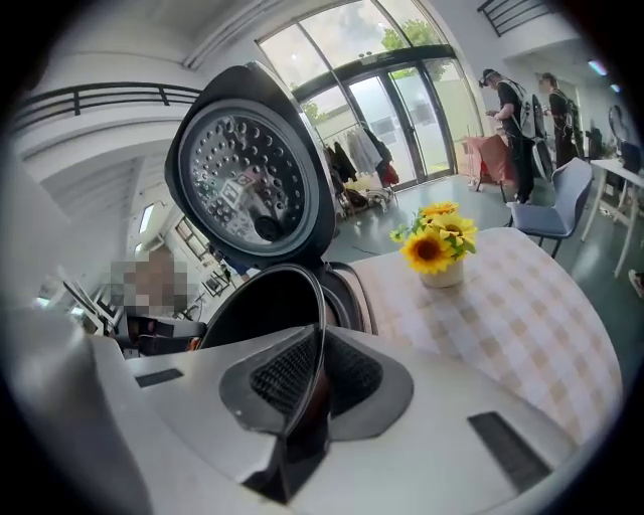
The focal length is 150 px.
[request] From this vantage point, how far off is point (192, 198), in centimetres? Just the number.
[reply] 20.5
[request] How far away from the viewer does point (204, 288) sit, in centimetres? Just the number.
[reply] 350.4
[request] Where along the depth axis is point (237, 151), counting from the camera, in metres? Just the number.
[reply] 0.155
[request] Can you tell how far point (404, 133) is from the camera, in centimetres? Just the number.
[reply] 219.9
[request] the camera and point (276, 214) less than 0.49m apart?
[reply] yes
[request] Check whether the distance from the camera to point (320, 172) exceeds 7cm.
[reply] yes
